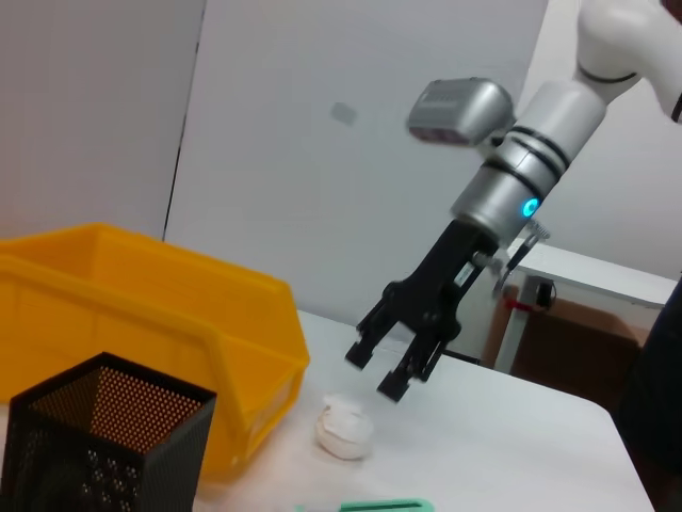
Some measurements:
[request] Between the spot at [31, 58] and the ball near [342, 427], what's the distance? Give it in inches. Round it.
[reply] Approximately 15 in.
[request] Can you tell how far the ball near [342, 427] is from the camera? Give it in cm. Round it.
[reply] It's about 53 cm away.
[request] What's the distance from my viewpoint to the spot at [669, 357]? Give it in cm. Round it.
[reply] Maybe 121 cm.
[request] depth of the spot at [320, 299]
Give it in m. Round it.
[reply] That's 0.87 m.
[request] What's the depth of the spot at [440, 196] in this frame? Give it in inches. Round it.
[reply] 32 in.
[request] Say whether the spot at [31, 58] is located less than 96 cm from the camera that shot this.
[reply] yes
